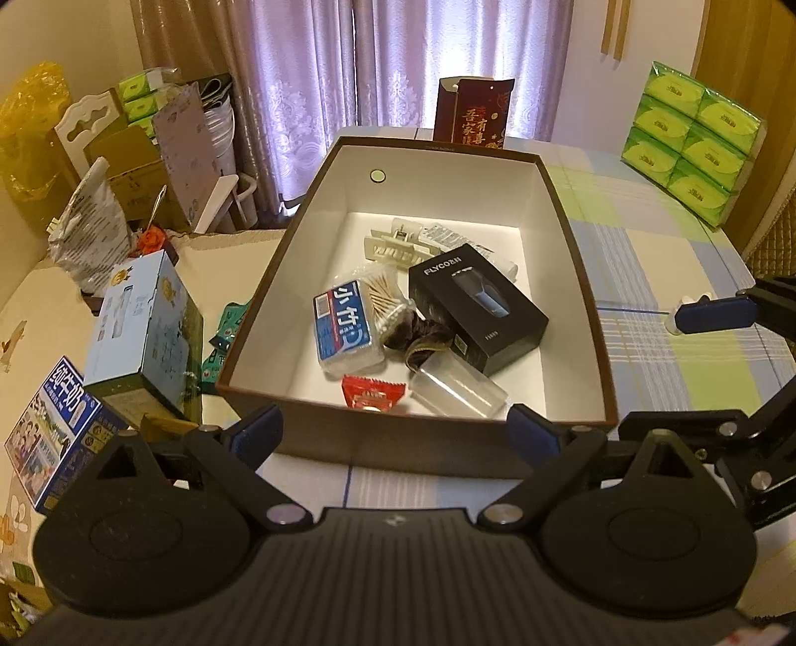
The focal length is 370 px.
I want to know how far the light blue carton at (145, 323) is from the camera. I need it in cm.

Somewhere near 47.0 centimeters.

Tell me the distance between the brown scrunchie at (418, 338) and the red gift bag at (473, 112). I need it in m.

Looks like 0.378 meters.

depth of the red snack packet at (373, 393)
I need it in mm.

Roughly 289 millimeters from the viewpoint.

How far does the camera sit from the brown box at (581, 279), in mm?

I'd estimate 269 millimeters.

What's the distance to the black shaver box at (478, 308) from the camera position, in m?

The depth is 0.335 meters.

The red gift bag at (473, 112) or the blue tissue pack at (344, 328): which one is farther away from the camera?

The red gift bag is deeper.

